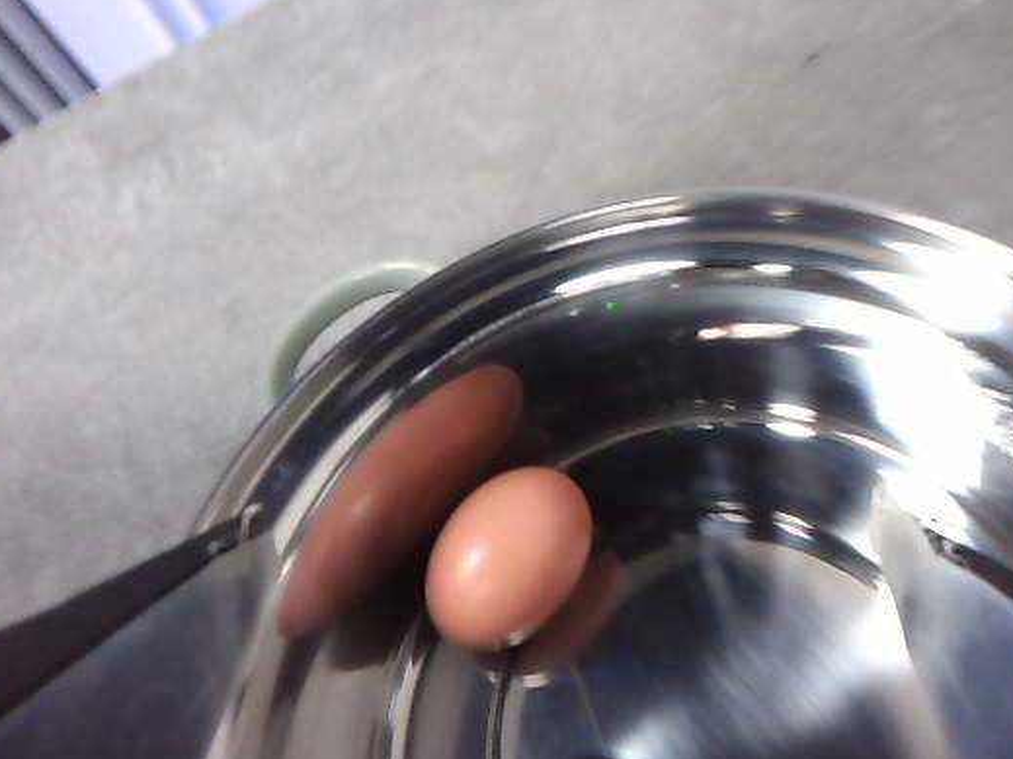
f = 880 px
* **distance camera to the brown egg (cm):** 23.4
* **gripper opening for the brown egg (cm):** 5.4
